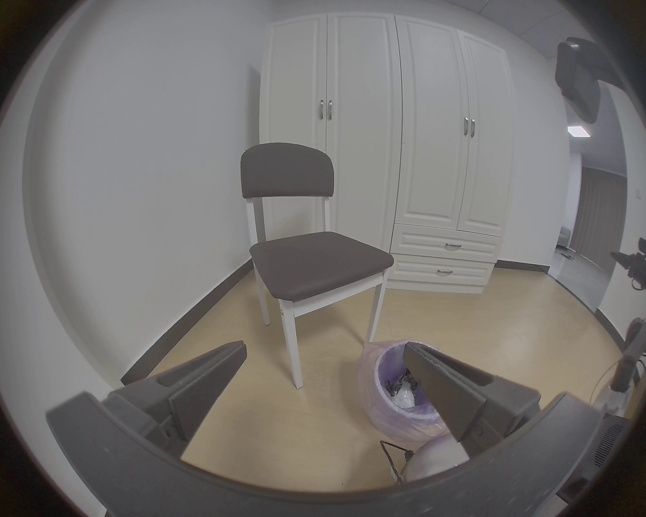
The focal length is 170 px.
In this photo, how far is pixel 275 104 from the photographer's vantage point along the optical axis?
0.767m

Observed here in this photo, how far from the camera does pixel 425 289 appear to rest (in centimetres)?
108.0

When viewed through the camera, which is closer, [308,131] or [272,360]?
[272,360]

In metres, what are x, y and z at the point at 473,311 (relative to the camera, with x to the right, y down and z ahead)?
(0.947, 0.331, 0.851)

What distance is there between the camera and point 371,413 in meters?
0.343

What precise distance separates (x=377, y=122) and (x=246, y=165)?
0.700 m

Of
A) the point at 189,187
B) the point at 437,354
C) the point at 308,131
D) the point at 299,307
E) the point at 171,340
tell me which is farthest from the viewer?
the point at 308,131

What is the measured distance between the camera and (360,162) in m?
0.841

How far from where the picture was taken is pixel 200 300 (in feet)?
2.671

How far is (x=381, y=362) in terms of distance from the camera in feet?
1.337

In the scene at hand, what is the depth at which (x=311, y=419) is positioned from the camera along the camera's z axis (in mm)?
428

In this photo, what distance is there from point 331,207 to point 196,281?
0.846 meters

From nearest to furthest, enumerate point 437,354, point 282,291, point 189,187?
point 437,354 → point 282,291 → point 189,187

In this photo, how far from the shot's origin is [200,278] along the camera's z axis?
82.4 centimetres

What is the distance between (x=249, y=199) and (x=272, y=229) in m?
0.504

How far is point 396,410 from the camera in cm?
27.7

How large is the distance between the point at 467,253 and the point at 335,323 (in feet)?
3.032

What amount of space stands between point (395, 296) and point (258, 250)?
2.870 ft

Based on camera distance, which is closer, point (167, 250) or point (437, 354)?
point (437, 354)

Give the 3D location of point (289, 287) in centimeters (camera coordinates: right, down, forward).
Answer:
(-6.9, 6.0, 35.8)

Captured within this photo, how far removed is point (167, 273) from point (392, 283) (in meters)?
1.266

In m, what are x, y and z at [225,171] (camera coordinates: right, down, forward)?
(-0.596, -0.535, 0.916)
